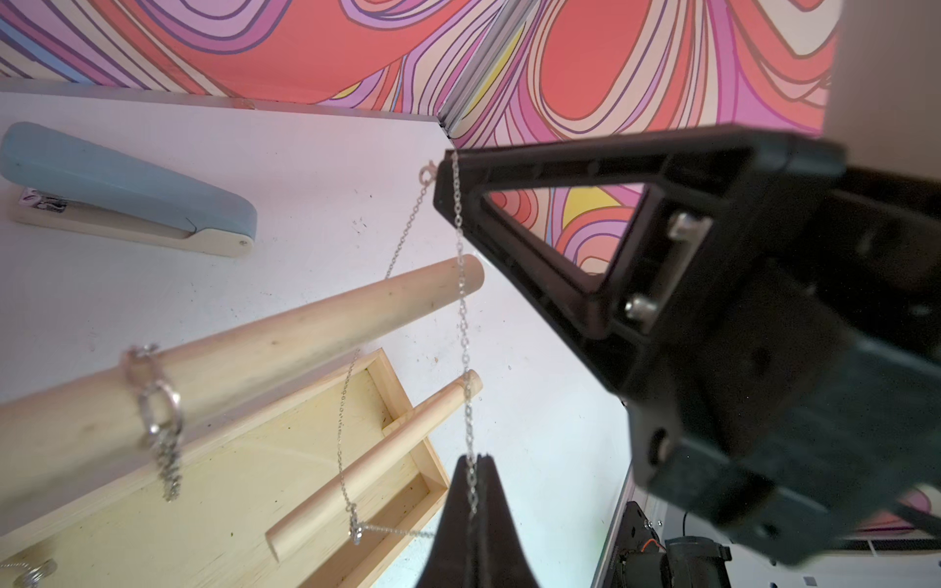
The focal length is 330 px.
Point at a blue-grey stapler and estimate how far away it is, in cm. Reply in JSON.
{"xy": [93, 190], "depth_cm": 24.1}
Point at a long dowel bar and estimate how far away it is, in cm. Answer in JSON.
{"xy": [325, 505], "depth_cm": 16.0}
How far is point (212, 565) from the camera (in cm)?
22.7
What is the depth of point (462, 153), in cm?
10.6
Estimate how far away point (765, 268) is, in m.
0.069
